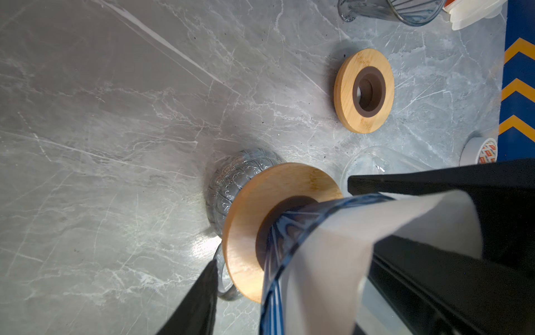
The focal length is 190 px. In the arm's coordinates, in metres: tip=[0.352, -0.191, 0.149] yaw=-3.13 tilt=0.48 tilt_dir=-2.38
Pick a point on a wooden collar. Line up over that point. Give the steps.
Wooden collar: at (254, 203)
Where the gripper would land: (243, 242)
Error right in the image ≈ 0.007 m
Error up in the image ≈ 0.024 m
Image right, in the arm's axes = (cos(yaw), sin(yaw)) = (cos(-3.13), sin(-3.13)) = (-1.000, -0.012)
Image up, in the arm's axes = (-sin(yaw), cos(yaw)) = (0.012, -1.000)
Move = error right * image right + error up * image up = 0.007 * (-1.000, -0.012) + 0.024 * (0.012, -1.000) = (-0.007, -0.024) m
Target = tip + move = (0.352, -0.191) + (-0.007, -0.024) = (0.345, -0.215) m
Distance to move = sqrt((-0.007)^2 + (-0.024)^2) = 0.025 m
Lined up already (within 0.02 m)? 0.025 >= 0.02, so no
